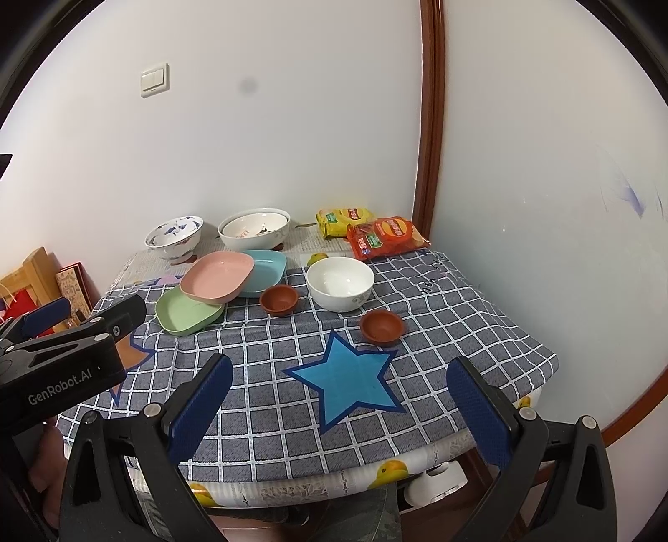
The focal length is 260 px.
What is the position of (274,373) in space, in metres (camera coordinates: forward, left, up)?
(0.357, 0.096, -0.132)

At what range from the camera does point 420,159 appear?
0.747 metres

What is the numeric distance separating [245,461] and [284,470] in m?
0.050

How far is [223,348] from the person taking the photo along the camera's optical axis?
1.266ft

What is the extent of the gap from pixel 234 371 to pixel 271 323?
0.351 feet

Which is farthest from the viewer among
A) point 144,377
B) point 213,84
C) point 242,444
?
point 213,84

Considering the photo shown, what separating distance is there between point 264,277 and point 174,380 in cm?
29.5

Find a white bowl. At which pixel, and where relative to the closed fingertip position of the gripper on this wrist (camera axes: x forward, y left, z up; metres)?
(340, 282), offset (0.376, -0.002, 0.039)

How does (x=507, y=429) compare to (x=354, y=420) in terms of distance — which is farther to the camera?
(x=354, y=420)

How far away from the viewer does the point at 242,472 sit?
23.2 centimetres

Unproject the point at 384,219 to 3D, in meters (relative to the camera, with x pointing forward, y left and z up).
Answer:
(0.640, -0.116, 0.165)

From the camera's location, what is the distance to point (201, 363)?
0.360 m

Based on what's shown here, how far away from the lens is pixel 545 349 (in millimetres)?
386

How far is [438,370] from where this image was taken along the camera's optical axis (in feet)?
1.184

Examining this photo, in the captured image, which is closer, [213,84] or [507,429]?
[507,429]

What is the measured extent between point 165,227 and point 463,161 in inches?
34.87

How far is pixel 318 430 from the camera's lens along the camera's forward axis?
0.955 ft

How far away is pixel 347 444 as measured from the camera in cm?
27.5

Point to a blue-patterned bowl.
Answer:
(175,238)
